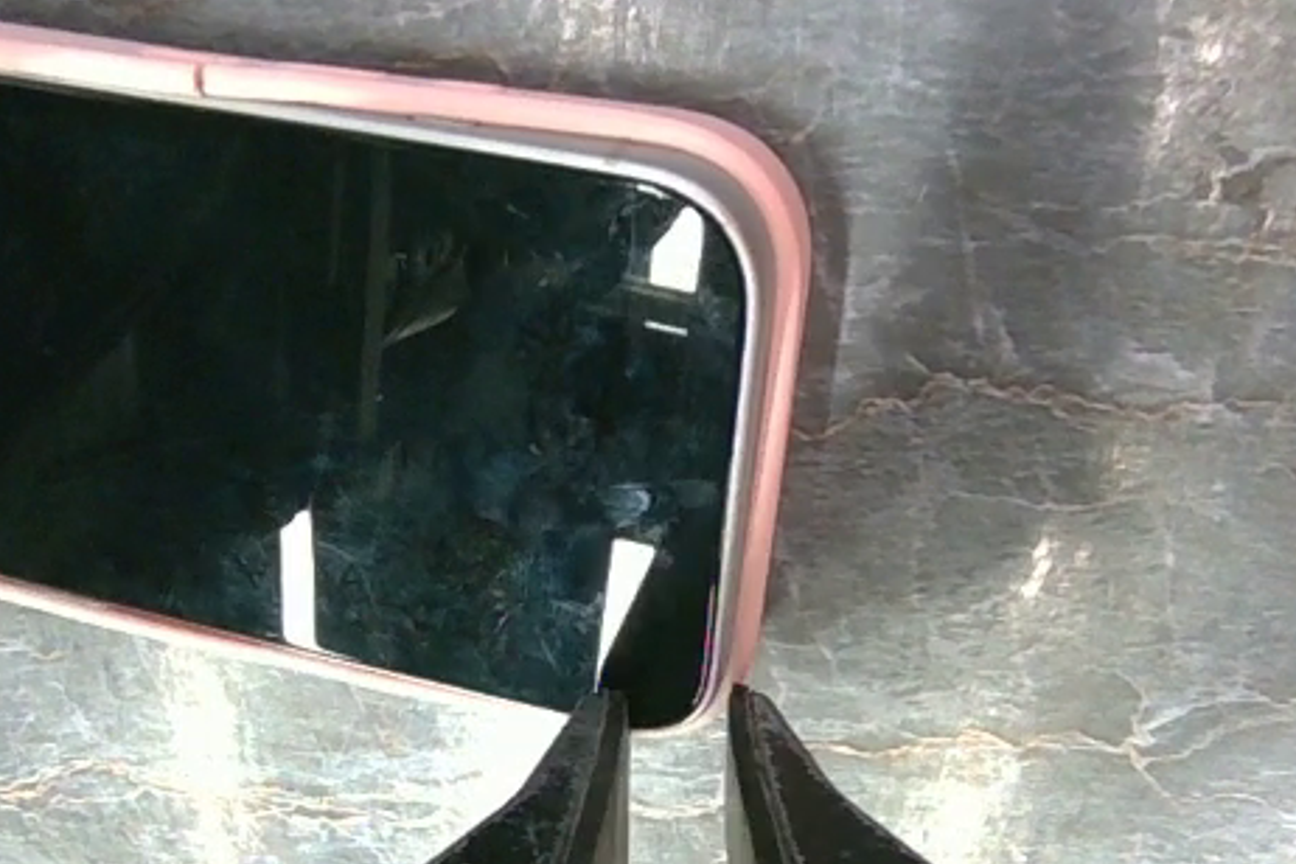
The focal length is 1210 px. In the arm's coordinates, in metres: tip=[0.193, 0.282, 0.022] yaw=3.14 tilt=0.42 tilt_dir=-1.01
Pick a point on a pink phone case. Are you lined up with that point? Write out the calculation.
Pink phone case: at (685, 147)
Going straight down, the gripper lands at: (682, 706)
Gap right in the image ≈ 0.000 m
Gap up in the image ≈ 0.067 m
Image right, in the arm's axes = (cos(yaw), sin(yaw)) = (cos(3.14), sin(3.14)) = (-1.000, 0.002)
Image up, in the arm's axes = (-sin(yaw), cos(yaw)) = (-0.002, -1.000)
Move = gap right · image right + gap up · image up = 0.000 · (-1.000, 0.002) + 0.067 · (-0.002, -1.000) = (0.000, -0.067) m
Goal = tip + move = (0.193, 0.282) + (0.000, -0.067) = (0.193, 0.215) m
Length of the move = √(0.000² + (-0.067)²) = 0.067 m
Lined up (within 0.02 m)? 0.067 ≥ 0.02, so no
